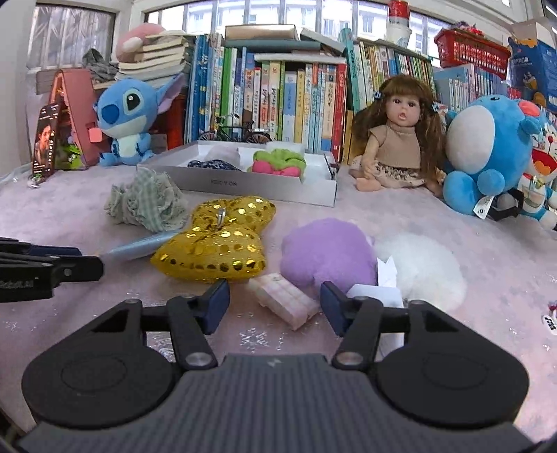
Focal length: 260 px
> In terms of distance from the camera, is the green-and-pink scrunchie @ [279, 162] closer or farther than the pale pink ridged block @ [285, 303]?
Farther.
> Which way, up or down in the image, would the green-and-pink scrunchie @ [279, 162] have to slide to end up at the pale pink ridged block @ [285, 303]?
Down.
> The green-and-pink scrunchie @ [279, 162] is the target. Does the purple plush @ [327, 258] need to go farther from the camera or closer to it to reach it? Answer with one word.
Farther.
